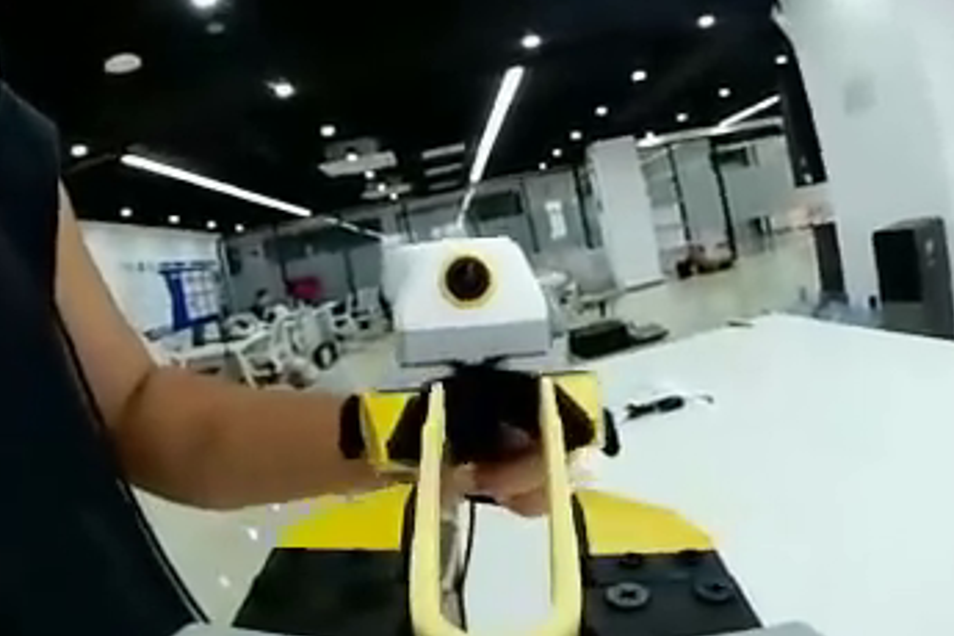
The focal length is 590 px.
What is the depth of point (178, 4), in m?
2.64
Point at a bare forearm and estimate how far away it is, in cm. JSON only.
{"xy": [211, 443], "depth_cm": 38.8}
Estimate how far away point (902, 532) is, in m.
0.54
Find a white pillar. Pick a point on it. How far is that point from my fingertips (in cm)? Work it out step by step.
Where the fingertips would meet: pixel (548, 478), depth ≈ 12.8 cm
White pillar: pixel (623, 197), depth ≈ 564.1 cm
Ahead = object depth − fingertip depth = 564.1 − 12.8 = 551.3 cm
Right of the fingertips ≈ 119.7 cm
Down from the fingertips ≈ -47.3 cm
Total distance = √(ahead² + right² + down²) = √(551.3² + 119.7² + (-47.3)²) = 566.1 cm
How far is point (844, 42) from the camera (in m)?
2.78
